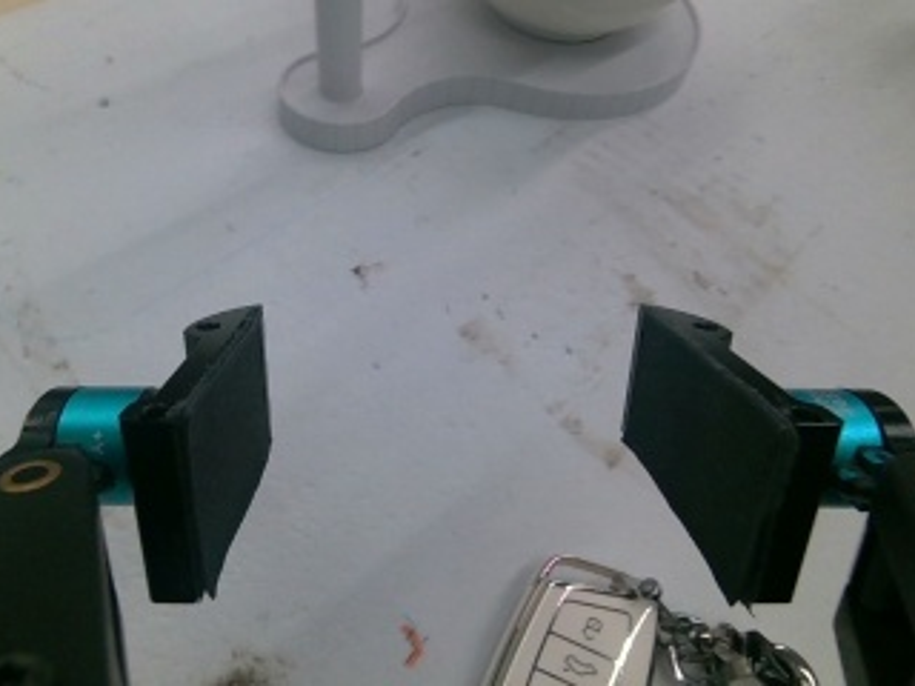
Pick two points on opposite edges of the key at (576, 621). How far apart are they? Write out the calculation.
Real size ≈ 4.0 cm
Endpoints: (513, 621), (656, 621)
Apparent size = 656 - 513 = 143 px
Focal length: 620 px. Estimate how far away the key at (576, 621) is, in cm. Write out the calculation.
Distance = focal length * real size / apparent size = 620 * 4.0 / 143 = 17.3 cm
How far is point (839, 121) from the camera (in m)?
0.33
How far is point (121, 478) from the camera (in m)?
0.08
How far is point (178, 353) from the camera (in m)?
0.23
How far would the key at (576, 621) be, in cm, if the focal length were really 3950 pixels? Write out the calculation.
Distance = focal length * real size / apparent size = 3950 * 4.0 / 143 = 110.5 cm
